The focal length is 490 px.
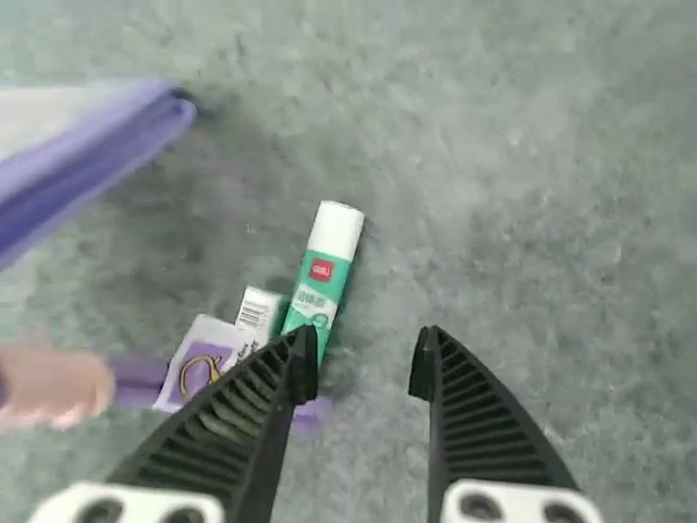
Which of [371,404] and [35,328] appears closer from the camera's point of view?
[371,404]

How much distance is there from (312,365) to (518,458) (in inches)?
2.21

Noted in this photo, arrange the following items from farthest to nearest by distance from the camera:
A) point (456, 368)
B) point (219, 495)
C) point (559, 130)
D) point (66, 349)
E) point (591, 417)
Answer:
point (66, 349) → point (559, 130) → point (591, 417) → point (456, 368) → point (219, 495)

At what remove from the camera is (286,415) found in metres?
0.111

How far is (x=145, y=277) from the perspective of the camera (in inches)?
9.15

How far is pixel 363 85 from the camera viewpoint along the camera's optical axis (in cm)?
23.0

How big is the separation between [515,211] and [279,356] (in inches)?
5.06

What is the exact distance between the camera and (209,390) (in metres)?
0.102

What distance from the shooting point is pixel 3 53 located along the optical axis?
274 millimetres

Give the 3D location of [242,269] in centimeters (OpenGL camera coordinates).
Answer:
(-5.4, -0.3, -22.4)

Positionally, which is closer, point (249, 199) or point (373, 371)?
point (373, 371)

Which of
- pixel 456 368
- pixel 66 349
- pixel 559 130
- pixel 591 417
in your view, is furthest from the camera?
pixel 66 349

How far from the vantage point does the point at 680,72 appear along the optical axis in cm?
20.5

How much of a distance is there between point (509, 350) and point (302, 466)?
0.323 ft

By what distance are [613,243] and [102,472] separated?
240 mm

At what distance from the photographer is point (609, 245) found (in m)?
0.197

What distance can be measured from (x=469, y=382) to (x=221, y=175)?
16.8 centimetres

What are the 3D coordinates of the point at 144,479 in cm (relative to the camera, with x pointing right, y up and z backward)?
(-3.4, -3.4, -7.8)

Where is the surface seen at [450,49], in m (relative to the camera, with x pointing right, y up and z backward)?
(0.042, 0.097, -0.225)

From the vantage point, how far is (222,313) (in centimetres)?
22.2

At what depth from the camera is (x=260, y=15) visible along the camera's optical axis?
0.811ft

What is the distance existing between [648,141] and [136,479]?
0.215m

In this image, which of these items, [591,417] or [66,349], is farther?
[66,349]
